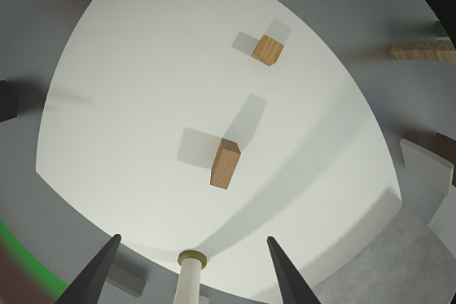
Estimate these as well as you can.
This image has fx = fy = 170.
> Is moving up or moving down in the wrist cam view what aims the gripper at the block near (267, 50)?
Up.
> How far should the hand move laterally to line up with the box near (225, 164)?
Right: 0.039 m.
> I want to know how far the block near (267, 50) is from the camera.
0.226 m.
> Is the block near (267, 50) positioned to the left or right of the gripper in this frame?
Right.
